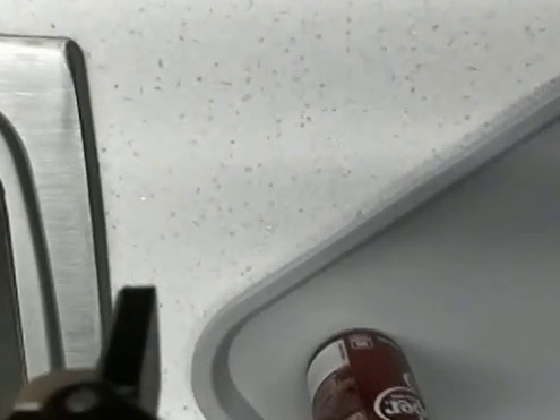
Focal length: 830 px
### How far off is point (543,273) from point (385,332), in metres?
around 0.090 m

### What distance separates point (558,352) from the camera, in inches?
around 18.7 in

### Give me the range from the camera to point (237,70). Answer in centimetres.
around 39.7 cm

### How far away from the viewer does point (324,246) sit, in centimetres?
around 42.1 cm

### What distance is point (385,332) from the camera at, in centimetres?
around 45.9 cm

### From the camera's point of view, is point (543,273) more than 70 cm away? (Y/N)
N

